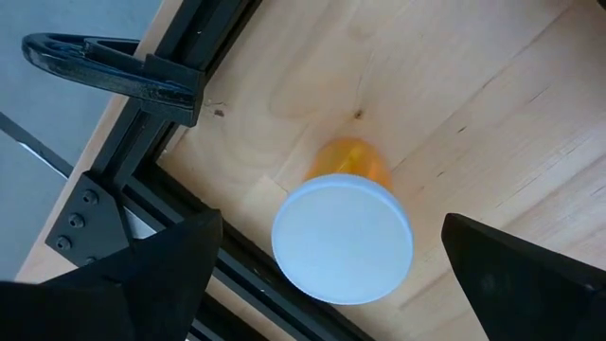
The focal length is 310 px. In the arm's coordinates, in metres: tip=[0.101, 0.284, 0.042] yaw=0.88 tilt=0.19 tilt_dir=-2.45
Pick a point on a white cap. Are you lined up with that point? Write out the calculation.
White cap: pixel (343, 254)
Spot straight below the gripper: (334, 226)
Gap right in the image ≈ 0.005 m
Gap up in the image ≈ -0.003 m
Image right, in the arm's axes = (cos(yaw), sin(yaw)) = (cos(0.88), sin(0.88)) = (0.637, 0.771)
Image up, in the arm's axes = (-sin(yaw), cos(yaw)) = (-0.771, 0.637)
Move = gap right × image right + gap up × image up = 0.005 × (0.637, 0.771) + (-0.003) × (-0.771, 0.637) = (0.005, 0.002) m
Target = tip + move = (0.101, 0.284) + (0.005, 0.002) = (0.106, 0.286) m
Length of the move = √(0.005² + 0.002²) = 0.005 m
Lined up (within 0.02 m)? 0.005 < 0.02, so yes
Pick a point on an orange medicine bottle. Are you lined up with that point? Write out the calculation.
Orange medicine bottle: pixel (351, 163)
Spot straight below the gripper: (334, 226)
Gap right in the image ≈ 0.005 m
Gap up in the image ≈ 0.013 m
Image right, in the arm's axes = (cos(yaw), sin(yaw)) = (cos(0.88), sin(0.88)) = (0.637, 0.771)
Image up, in the arm's axes = (-sin(yaw), cos(yaw)) = (-0.771, 0.637)
Move = gap right × image right + gap up × image up = 0.005 × (0.637, 0.771) + 0.013 × (-0.771, 0.637) = (-0.007, 0.012) m
Target = tip + move = (0.101, 0.284) + (-0.007, 0.012) = (0.094, 0.296) m
Length of the move = √((-0.007)² + 0.012²) = 0.014 m
Lined up (within 0.02 m)? 0.014 < 0.02, so yes
